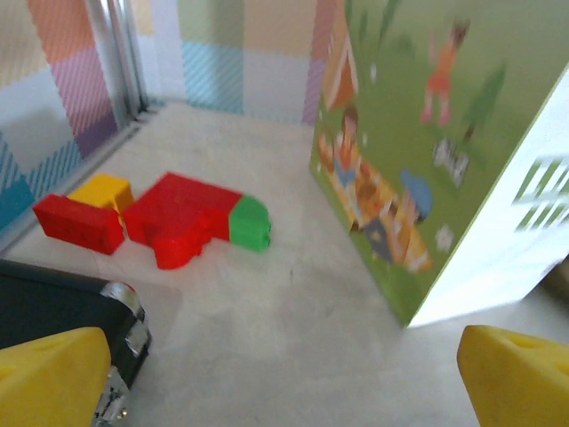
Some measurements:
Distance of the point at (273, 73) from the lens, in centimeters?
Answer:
46.7
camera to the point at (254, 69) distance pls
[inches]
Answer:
18.5
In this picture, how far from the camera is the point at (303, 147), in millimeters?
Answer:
432
